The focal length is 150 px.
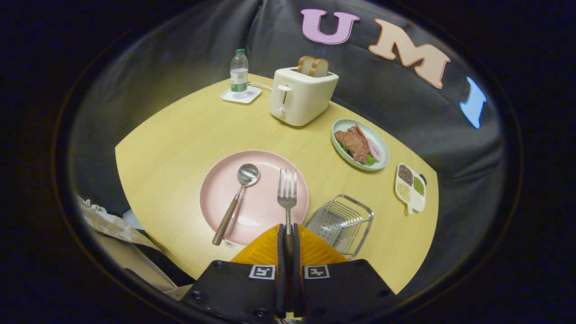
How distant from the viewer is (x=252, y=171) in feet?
0.988

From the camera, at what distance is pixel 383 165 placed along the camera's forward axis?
1.136 ft

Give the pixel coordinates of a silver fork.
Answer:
[287,191]

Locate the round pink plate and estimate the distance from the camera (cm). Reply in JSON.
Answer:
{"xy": [225, 180], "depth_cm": 28.4}

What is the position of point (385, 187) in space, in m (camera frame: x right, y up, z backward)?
(0.257, -0.062, -0.338)

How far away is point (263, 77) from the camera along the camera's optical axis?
628 millimetres

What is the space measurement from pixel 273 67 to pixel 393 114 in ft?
2.129

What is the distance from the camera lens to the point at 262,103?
0.479m

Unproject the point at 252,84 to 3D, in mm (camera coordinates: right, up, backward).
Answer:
(-177, 442, -560)

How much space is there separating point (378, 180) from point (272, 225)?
301mm

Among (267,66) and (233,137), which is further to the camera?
(267,66)

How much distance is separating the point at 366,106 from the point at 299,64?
0.378 m

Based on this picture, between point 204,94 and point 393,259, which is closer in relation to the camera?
point 393,259

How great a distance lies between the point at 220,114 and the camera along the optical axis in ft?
1.369

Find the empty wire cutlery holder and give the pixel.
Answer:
[344,223]

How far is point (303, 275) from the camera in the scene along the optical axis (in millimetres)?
58

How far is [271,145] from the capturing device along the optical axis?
0.368 meters

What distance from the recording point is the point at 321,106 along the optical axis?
1.346 ft

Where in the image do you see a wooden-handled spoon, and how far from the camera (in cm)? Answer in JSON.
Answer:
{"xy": [236, 200], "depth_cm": 24.6}

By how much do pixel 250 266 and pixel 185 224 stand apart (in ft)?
0.837

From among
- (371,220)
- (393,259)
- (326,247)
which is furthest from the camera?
(393,259)
